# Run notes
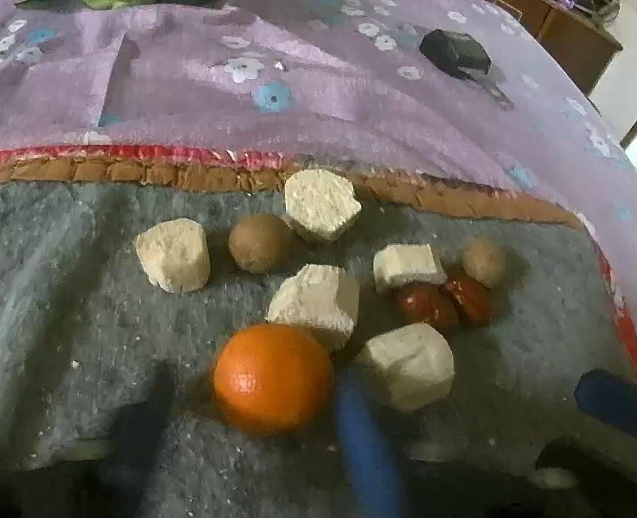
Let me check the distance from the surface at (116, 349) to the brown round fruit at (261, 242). 6 centimeters.
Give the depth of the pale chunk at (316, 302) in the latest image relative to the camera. 13 centimeters.
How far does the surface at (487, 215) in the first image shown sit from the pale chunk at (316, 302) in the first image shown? 12 centimeters.
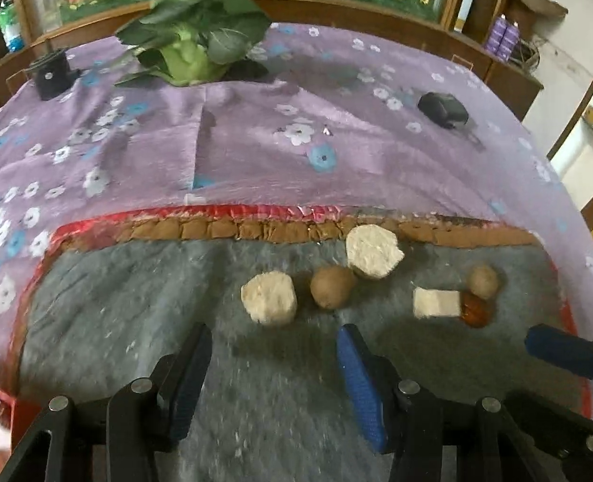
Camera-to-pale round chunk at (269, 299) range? 13 centimeters.
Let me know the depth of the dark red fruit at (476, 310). 14 centimeters.
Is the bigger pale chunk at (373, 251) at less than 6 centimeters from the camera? No.
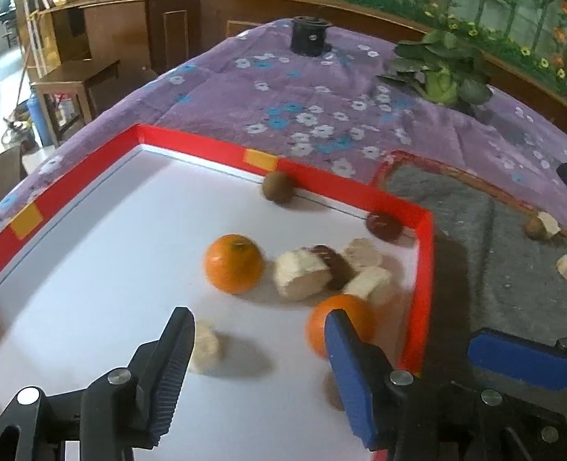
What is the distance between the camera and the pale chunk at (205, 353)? 13 centimeters.
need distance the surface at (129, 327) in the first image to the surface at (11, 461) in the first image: 6 centimeters.
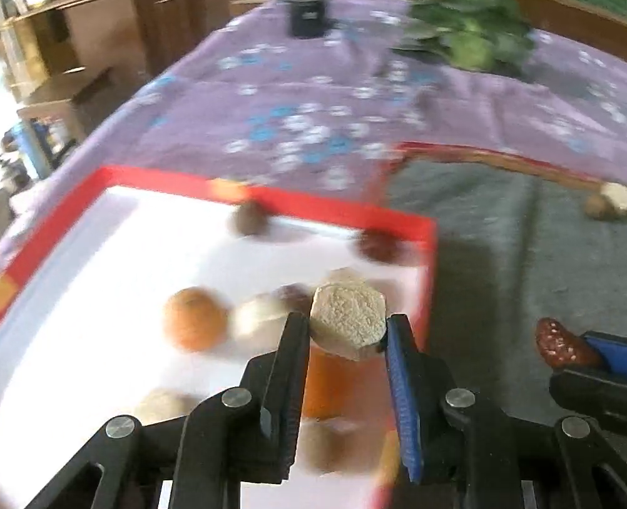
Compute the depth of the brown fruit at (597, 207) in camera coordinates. 24 centimeters.
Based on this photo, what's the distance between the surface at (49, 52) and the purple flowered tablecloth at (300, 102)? 198 centimeters.
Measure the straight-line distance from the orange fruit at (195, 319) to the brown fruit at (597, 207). 29 centimeters.
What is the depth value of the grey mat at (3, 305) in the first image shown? 12 centimeters.
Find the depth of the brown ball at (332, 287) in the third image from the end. 13 centimeters.
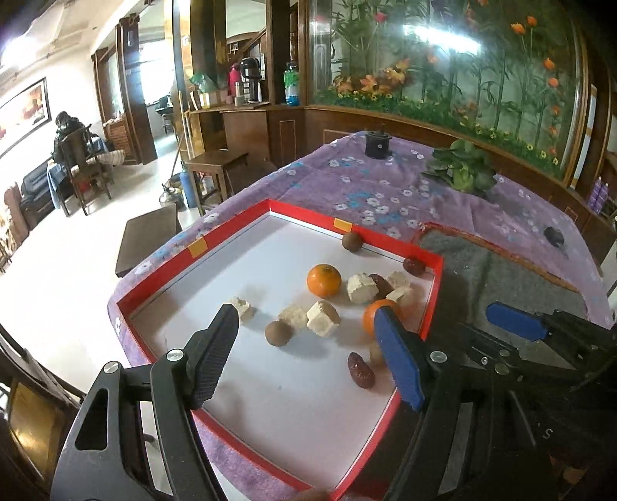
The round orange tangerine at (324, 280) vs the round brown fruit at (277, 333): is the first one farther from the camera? Yes.
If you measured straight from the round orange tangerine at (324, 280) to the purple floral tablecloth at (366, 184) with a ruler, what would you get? 29 centimeters.
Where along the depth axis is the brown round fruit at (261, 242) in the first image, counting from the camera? 14 centimeters.
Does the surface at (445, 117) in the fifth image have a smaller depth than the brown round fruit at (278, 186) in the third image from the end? No.
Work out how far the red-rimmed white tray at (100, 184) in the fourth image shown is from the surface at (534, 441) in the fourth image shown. 32 centimeters.
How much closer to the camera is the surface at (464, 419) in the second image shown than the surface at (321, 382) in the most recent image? 10 centimeters.
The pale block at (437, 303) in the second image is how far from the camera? 13 centimeters.
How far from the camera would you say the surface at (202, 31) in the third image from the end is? 126 centimeters.
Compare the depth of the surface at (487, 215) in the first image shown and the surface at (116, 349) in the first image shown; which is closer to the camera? The surface at (116, 349) in the first image shown.
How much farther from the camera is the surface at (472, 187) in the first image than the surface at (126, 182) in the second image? 3 centimeters.
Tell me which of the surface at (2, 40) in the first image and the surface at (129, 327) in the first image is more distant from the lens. The surface at (2, 40) in the first image.
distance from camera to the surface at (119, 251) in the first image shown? 14 centimeters.
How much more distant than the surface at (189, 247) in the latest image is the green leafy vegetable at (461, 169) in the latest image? 15 centimeters.
